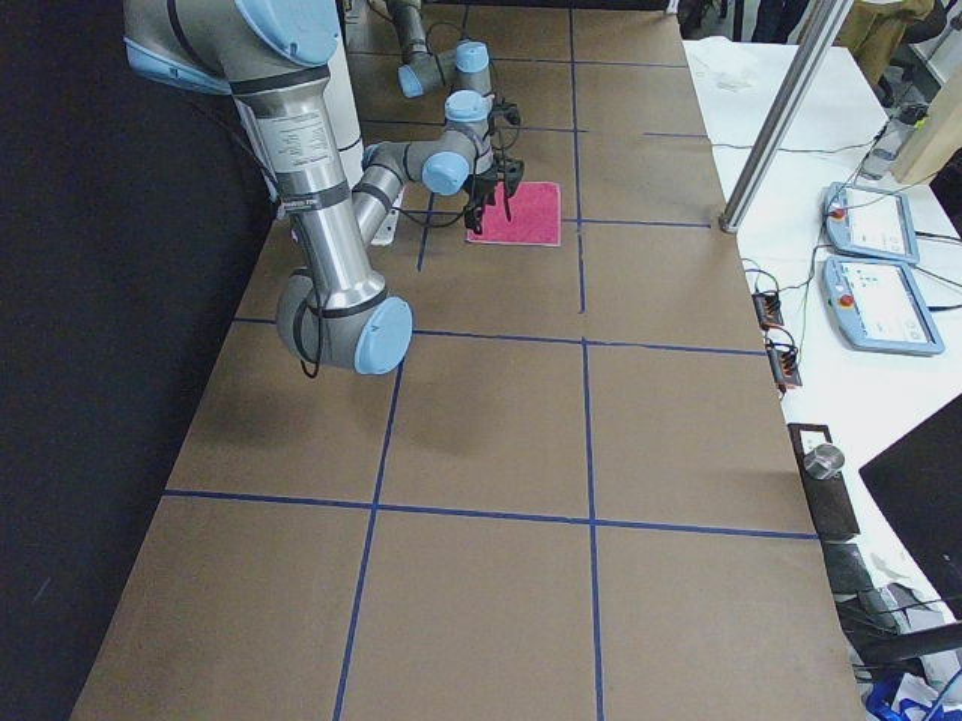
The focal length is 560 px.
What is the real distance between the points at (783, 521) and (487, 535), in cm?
53.5
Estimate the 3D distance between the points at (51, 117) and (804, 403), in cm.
150.0
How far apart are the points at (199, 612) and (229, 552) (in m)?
0.100
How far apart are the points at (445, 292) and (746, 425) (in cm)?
71.2
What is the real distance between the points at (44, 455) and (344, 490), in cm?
46.7
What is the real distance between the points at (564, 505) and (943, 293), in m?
1.225
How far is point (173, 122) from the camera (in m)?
1.106
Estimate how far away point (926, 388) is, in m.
1.289
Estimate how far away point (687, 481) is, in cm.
105.3
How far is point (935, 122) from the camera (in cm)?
157.9
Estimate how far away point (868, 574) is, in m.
1.021
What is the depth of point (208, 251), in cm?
131.8
